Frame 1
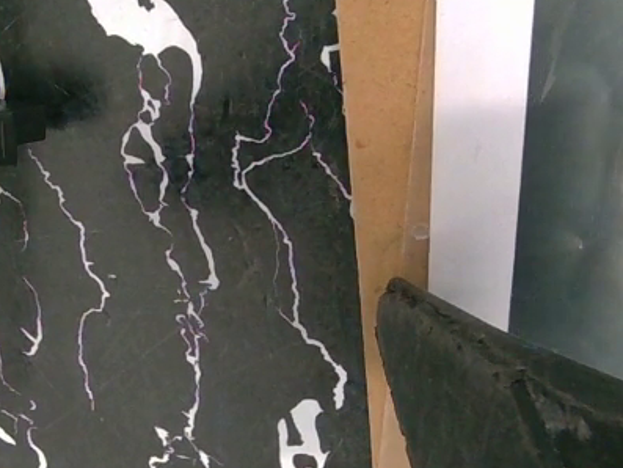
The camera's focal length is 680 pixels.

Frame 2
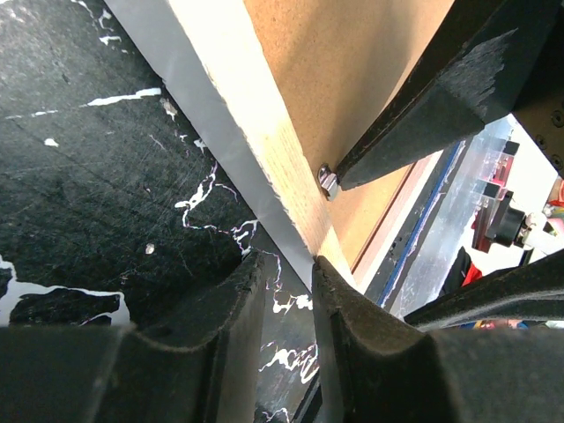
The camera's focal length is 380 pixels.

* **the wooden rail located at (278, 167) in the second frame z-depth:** 4.1 in
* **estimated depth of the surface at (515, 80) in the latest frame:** 5.4 in
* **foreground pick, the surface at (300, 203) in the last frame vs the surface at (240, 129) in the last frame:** the surface at (240, 129) in the last frame
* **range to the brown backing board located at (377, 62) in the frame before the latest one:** 5.4 in
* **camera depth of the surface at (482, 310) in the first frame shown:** 6.1 in
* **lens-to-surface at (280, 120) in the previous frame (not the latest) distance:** 6.0 in
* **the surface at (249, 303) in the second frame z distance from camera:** 4.1 in
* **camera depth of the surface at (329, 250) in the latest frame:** 6.4 in
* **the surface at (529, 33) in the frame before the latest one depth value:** 5.1 in
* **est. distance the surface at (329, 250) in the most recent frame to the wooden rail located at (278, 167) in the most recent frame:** 2.7 in
